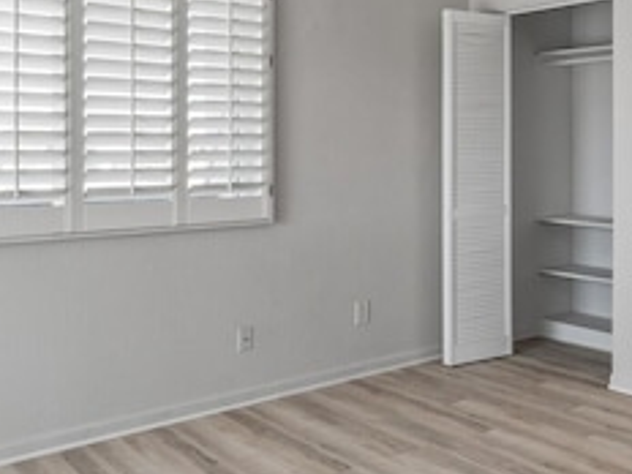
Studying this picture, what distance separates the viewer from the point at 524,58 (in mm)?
5311

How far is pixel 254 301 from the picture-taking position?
434cm

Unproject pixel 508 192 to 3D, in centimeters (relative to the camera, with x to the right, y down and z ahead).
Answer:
(119, -28, 499)

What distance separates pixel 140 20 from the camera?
3762mm

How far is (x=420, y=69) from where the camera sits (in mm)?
4872

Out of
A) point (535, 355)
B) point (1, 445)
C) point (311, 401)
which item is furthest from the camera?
point (535, 355)

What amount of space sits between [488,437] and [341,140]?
1761mm

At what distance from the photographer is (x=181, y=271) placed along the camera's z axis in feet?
13.3

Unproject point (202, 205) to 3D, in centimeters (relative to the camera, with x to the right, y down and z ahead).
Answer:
(-53, -17, 407)

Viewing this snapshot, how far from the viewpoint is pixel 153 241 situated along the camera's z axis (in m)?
3.97

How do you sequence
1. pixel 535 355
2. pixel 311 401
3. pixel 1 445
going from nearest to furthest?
1. pixel 1 445
2. pixel 311 401
3. pixel 535 355

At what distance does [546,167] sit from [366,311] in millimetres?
1652

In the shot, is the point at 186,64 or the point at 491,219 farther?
the point at 491,219

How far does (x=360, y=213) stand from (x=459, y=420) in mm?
1301

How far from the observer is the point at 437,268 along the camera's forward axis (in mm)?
5089

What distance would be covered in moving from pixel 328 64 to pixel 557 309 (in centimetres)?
244

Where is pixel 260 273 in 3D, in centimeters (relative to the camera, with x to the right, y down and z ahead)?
(-27, 17, 434)

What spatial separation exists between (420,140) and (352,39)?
765 millimetres

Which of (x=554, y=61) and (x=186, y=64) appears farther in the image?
(x=554, y=61)

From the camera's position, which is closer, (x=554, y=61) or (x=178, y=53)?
(x=178, y=53)

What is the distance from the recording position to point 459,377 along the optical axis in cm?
472

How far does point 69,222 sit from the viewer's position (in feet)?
12.1

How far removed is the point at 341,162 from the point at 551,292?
77.4 inches
